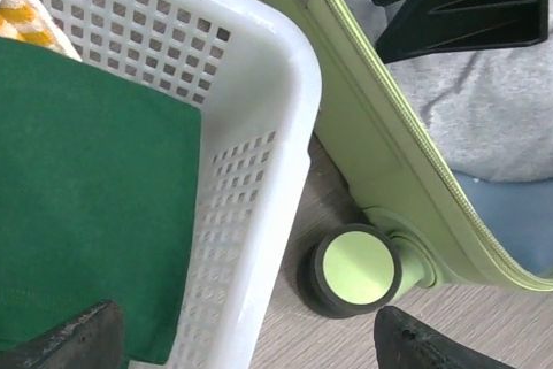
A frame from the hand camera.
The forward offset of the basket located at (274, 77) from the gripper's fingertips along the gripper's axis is 144mm.
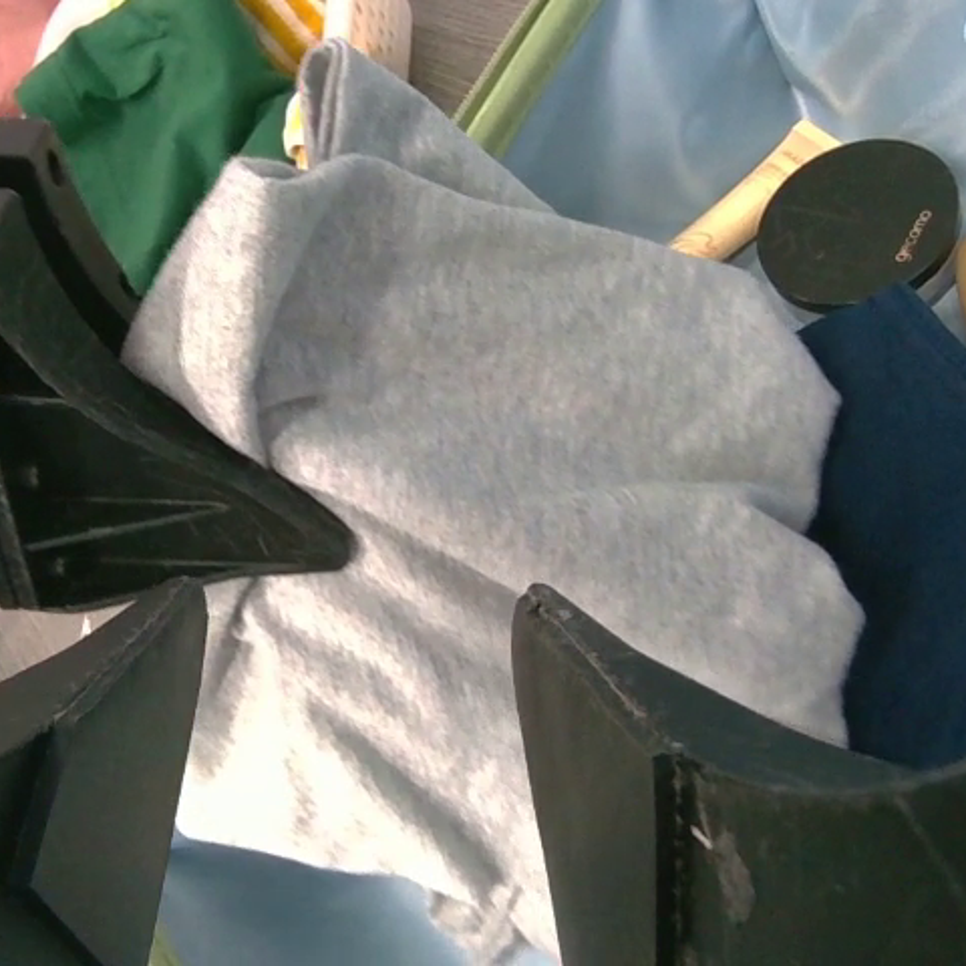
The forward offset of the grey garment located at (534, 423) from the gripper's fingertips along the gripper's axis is 72mm.
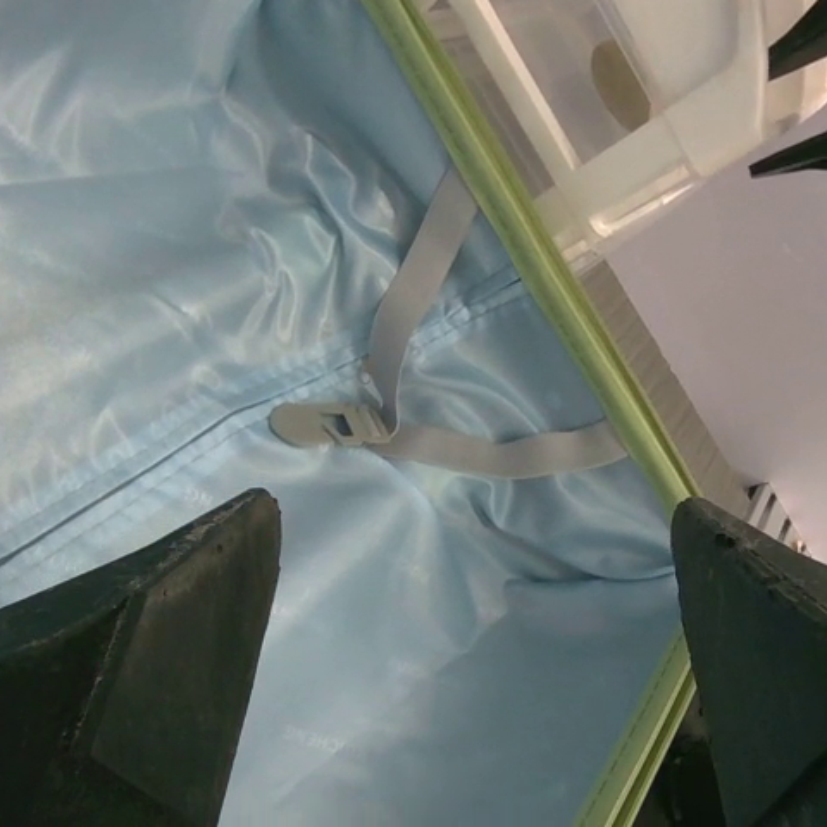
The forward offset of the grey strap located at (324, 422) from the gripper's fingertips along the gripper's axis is 159mm.
